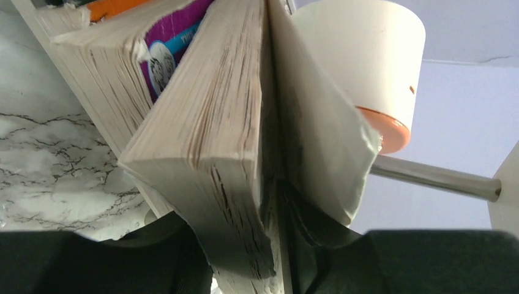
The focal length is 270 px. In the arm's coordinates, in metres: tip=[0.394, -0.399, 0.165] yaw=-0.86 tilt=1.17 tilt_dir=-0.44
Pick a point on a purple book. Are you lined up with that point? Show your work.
Purple book: at (168, 37)
Spot straight below the gripper: (76, 136)
Gap right in the picture ~ -0.016 m (measured in the arm's xy plane; from this camera angle, the point appears right of the landing spot)
Gap up in the picture ~ 0.076 m
Picture right, in the arm's axes = (cos(yaw), sin(yaw)) = (cos(-0.86), sin(-0.86)) = (0.652, -0.758)
Picture up, in the arm's axes = (-sin(yaw), cos(yaw)) = (0.758, 0.652)
Move = gap right * picture right + gap up * picture up = -0.016 * (0.652, -0.758) + 0.076 * (0.758, 0.652) = (0.047, 0.062) m
Target = tip + move = (0.394, -0.399) + (0.047, 0.062) = (0.441, -0.337) m
Length of the move = sqrt(0.047**2 + 0.062**2) = 0.078 m
Lined up (within 0.02 m)? 0.078 >= 0.02, so no
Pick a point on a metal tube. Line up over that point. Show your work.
Metal tube: at (442, 179)
Spot straight below the gripper: (76, 136)
Gap right in the picture ~ 0.187 m
Gap up in the picture ~ -0.075 m
Picture right, in the arm's axes = (cos(yaw), sin(yaw)) = (cos(-0.86), sin(-0.86)) = (0.652, -0.758)
Picture up, in the arm's axes = (-sin(yaw), cos(yaw)) = (0.758, 0.652)
Move = gap right * picture right + gap up * picture up = 0.187 * (0.652, -0.758) + (-0.075) * (0.758, 0.652) = (0.065, -0.191) m
Target = tip + move = (0.394, -0.399) + (0.065, -0.191) = (0.459, -0.590) m
Length of the move = sqrt(0.065**2 + (-0.191)**2) = 0.202 m
Lined up to begin with (within 0.02 m)? 0.202 >= 0.02, so no
